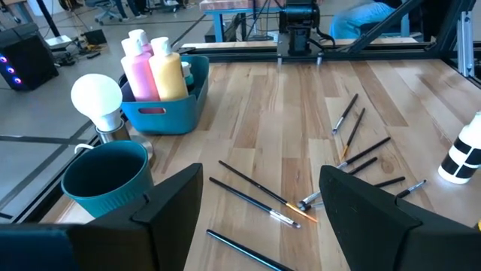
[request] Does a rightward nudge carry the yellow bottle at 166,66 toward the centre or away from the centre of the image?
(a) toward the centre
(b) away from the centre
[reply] (a)
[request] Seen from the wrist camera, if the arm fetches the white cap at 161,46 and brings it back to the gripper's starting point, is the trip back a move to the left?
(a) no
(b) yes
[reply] (a)
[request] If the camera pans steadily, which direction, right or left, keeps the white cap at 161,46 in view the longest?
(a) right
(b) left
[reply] (b)
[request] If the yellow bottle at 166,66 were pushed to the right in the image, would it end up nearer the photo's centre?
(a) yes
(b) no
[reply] (a)
